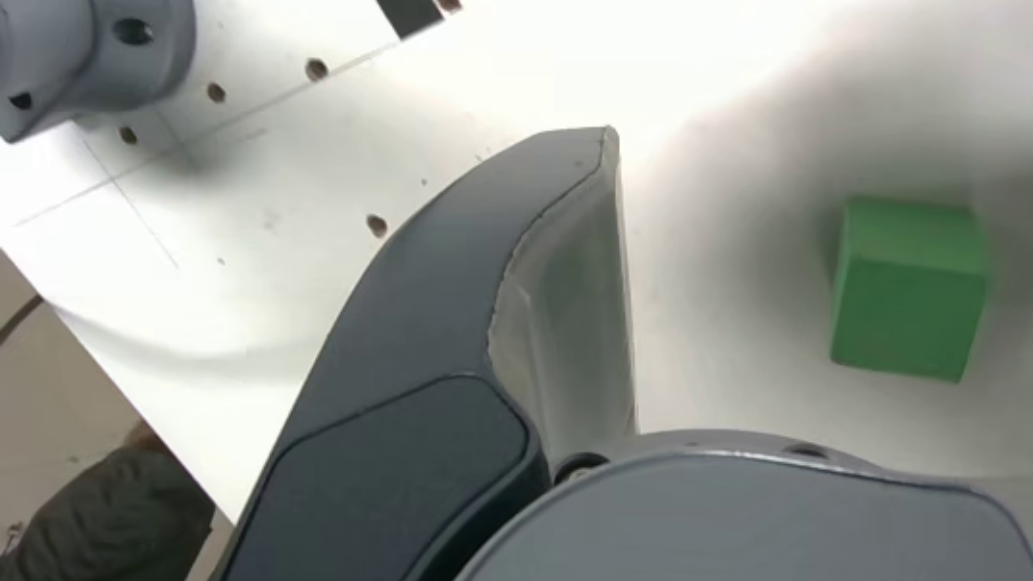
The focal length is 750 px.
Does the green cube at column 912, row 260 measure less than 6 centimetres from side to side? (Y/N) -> Y.
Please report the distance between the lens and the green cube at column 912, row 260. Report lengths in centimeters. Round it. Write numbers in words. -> Twenty-one centimetres.
